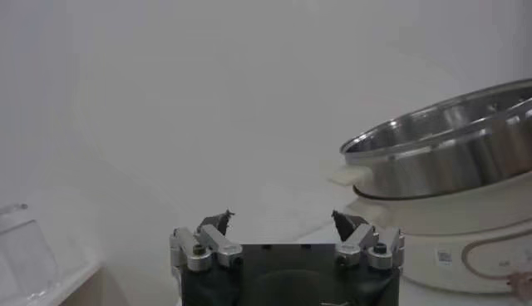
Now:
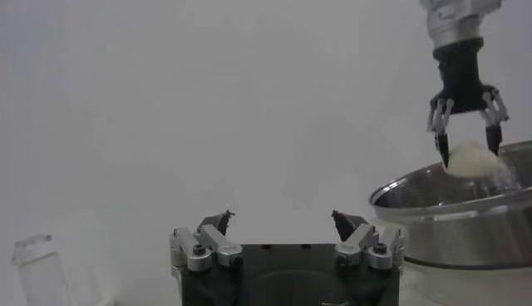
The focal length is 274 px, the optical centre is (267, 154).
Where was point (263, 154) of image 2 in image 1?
[239, 114]
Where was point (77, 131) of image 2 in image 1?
[42, 96]
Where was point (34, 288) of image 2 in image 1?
[15, 255]
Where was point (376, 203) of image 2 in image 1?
[346, 151]
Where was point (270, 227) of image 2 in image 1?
[249, 185]
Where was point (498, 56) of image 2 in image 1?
[461, 15]
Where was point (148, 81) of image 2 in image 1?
[115, 41]
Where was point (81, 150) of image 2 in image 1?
[48, 116]
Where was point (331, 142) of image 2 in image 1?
[304, 101]
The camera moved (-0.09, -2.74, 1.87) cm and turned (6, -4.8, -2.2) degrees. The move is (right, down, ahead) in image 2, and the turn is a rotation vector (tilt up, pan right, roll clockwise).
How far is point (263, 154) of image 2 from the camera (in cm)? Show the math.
Match in image 1: (239, 114)
Lens distortion: small
With the camera's turn undone = (239, 114) rotated by (-6, 4.8, 2.2) degrees = (263, 143)
Disparity in y = 143 − 154 = -11 px
Pixels from centre = 143 − 154 = -11 px
Depth = (focal length × move down − pixels from centre × move ahead) / disparity = (274 × (-2.74) − (-11) × 1.87) / (-11) = (-750.76 − (-20.57)) / (-11) = -730.19 / (-11) = 66.4 cm
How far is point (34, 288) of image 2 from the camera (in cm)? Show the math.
Match in image 1: (15, 255)
Lens distortion: small
With the camera's turn undone = (15, 255) rotated by (-6, 4.8, 2.2) degrees = (41, 271)
Disparity in y = 271 − 288 = -17 px
Pixels from centre = 271 − 154 = 117 px
Depth = (focal length × move down − pixels from centre × move ahead) / disparity = (274 × (-2.74) − 117 × 1.87) / (-17) = (-750.76 − 218.79) / (-17) = -969.55 / (-17) = 57.0 cm
